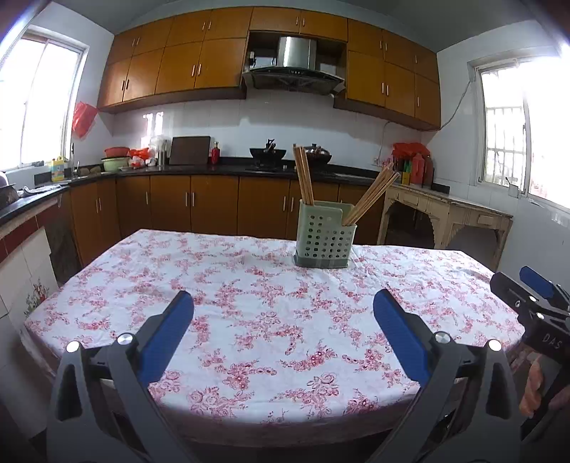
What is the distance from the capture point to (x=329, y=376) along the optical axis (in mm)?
219

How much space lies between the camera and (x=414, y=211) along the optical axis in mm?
1700

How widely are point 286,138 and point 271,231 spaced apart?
3.179 ft

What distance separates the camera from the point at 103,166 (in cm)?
163.1

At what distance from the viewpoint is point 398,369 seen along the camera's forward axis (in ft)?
0.72

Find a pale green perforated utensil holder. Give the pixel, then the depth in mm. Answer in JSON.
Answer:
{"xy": [325, 238], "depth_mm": 475}

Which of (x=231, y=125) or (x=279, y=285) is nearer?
(x=279, y=285)

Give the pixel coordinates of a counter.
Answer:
[25,202]

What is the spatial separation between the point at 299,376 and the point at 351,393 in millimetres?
66

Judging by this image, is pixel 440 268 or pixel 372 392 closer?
pixel 372 392

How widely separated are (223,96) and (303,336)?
2.15m

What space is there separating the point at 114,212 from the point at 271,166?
1.46 metres

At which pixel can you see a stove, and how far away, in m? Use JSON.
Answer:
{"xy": [271, 160], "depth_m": 1.732}

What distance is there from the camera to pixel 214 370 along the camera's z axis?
21.0 cm

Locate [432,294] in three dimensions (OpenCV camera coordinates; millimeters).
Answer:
(332, 140, 394)

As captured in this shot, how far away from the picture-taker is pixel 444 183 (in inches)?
68.48

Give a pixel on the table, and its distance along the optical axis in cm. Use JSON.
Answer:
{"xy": [249, 321], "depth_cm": 30.7}

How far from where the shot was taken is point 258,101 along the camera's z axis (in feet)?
6.15

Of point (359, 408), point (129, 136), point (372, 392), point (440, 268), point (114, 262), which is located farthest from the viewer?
point (129, 136)

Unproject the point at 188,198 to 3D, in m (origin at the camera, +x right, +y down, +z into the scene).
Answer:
(-0.742, -0.262, 1.569)

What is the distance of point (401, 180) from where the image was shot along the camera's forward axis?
1.99 meters
